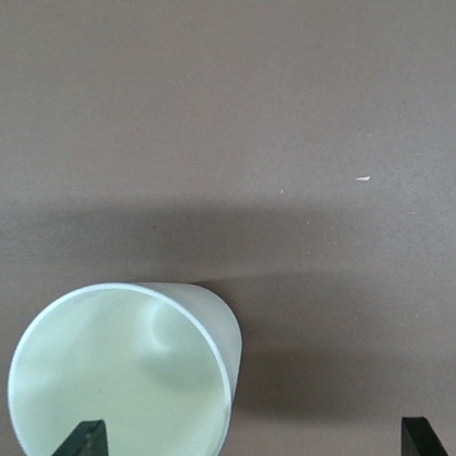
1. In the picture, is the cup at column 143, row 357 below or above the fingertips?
above
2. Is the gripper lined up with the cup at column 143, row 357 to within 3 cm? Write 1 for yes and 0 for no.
0
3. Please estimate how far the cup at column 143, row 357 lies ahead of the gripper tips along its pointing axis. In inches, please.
3.1 in
